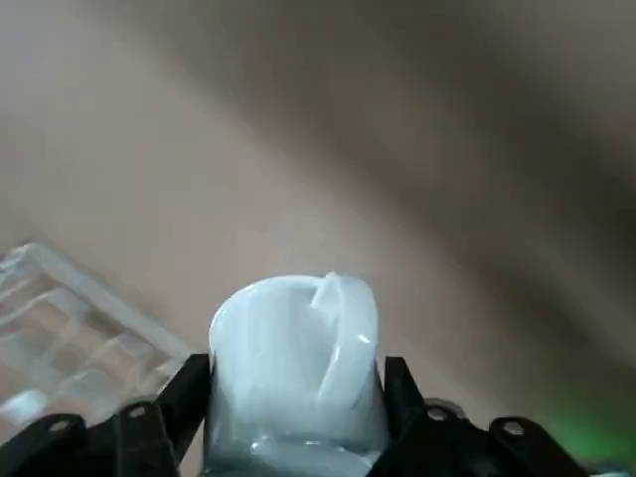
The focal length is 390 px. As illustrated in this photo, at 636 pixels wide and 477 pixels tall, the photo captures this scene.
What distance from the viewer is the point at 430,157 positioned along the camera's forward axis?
43.3 centimetres

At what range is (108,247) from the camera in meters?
0.447

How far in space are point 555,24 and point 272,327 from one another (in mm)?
449

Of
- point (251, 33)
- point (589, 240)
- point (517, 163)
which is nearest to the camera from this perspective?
point (251, 33)

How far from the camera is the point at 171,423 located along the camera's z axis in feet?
0.362

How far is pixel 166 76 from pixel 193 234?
0.559ft

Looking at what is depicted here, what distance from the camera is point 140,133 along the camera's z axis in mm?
412

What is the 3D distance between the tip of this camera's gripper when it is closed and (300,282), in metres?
0.035

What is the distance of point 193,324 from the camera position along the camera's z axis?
47.9 cm

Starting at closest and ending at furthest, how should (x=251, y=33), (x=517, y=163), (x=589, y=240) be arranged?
1. (x=251, y=33)
2. (x=517, y=163)
3. (x=589, y=240)

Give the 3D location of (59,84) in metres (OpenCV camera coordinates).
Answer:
(-0.269, -0.164, 0.395)

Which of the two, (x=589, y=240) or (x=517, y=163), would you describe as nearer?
(x=517, y=163)

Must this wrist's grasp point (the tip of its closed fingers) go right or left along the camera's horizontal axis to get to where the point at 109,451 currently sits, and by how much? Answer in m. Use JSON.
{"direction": "left", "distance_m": 0.036}

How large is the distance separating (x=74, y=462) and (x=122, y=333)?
1.414ft

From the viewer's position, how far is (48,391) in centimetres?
49.5

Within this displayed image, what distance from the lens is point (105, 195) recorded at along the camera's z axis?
429 mm

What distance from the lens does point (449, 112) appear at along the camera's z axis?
1.376 ft

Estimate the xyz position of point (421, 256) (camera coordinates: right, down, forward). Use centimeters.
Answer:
(12.4, 1.6, 46.7)

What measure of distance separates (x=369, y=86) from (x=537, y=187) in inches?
9.01

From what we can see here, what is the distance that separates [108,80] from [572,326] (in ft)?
2.058

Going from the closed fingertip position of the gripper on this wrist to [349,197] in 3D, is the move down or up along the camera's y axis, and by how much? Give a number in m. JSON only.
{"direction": "up", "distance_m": 0.104}

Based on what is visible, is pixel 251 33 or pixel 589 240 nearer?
pixel 251 33

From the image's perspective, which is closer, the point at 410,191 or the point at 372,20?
the point at 372,20

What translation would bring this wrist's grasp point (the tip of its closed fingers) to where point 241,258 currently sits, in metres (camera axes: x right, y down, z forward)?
(-0.084, -0.033, 0.301)

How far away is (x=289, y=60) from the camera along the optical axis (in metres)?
0.398

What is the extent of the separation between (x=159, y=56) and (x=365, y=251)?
0.305 m

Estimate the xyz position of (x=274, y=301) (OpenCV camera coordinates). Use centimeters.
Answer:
(-1.7, 2.2, 15.0)
